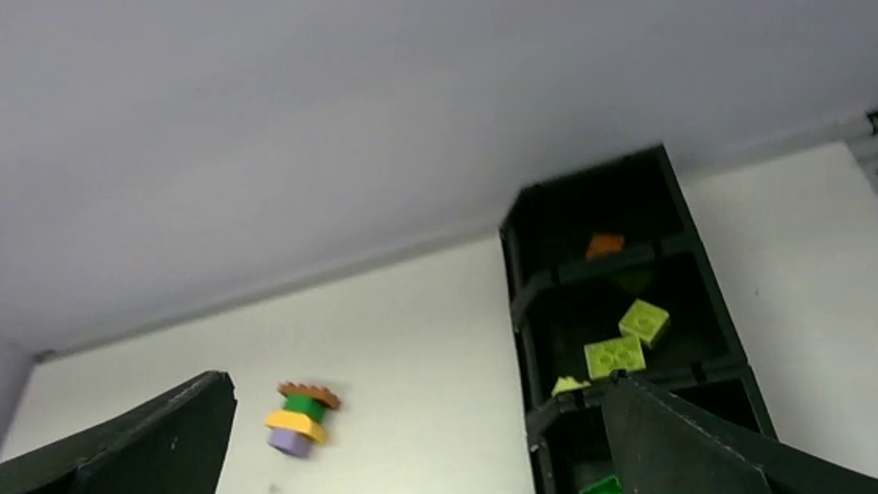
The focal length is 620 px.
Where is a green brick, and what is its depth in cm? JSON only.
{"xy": [617, 354], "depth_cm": 54.0}
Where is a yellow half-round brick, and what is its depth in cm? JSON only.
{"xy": [282, 419], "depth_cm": 64.7}
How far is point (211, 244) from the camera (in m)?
0.768
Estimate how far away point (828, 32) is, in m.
0.540
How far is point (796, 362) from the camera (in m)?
0.499
